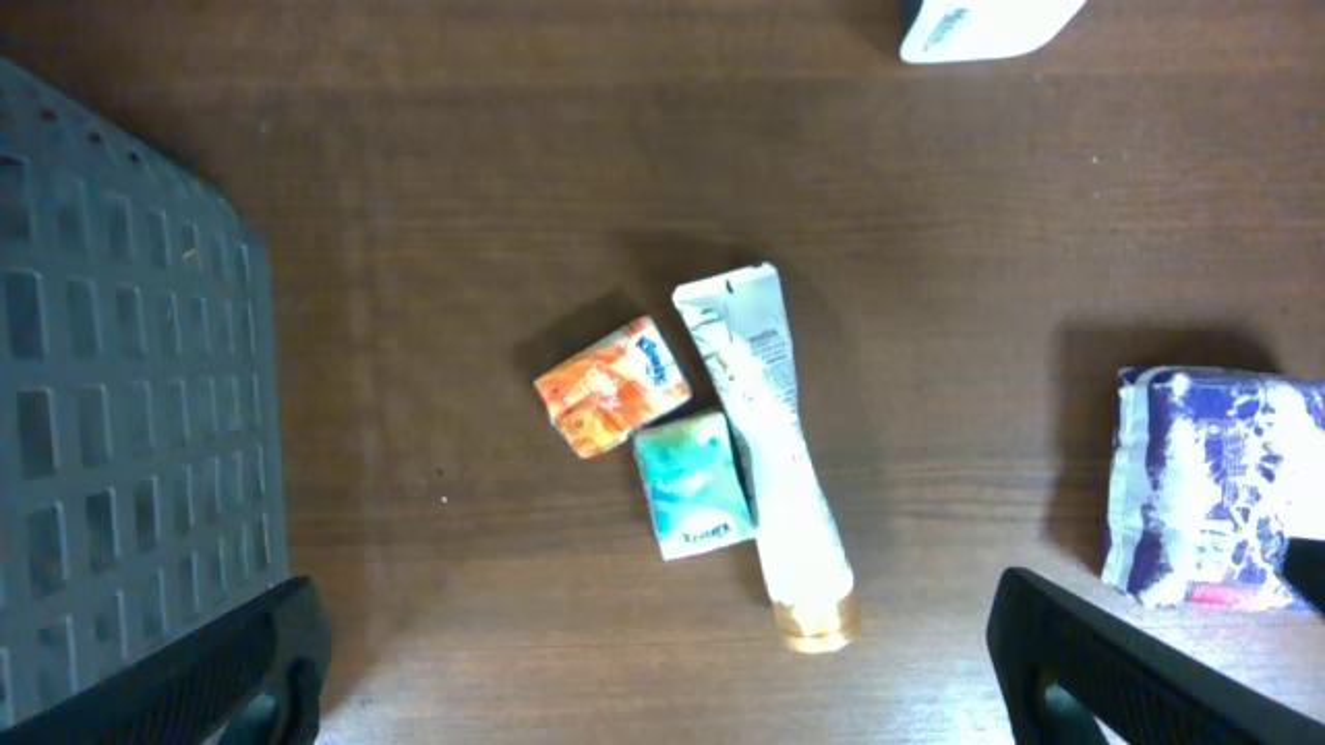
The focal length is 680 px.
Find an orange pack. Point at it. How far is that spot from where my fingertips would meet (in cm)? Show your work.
Where the fingertips would meet: at (657, 612), depth ≈ 9.5 cm
Orange pack: at (617, 383), depth ≈ 37.3 cm
Forward = object depth - fingertip depth = 37.3 - 9.5 = 27.8 cm
Right of the fingertips ≈ -2.5 cm
Down from the fingertips ≈ -2.8 cm
Total distance = √(forward² + right² + down²) = √(27.8² + (-2.5)² + (-2.8)²) = 28.1 cm
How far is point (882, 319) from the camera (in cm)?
40.2
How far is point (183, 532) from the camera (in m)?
0.285
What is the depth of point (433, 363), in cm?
39.3
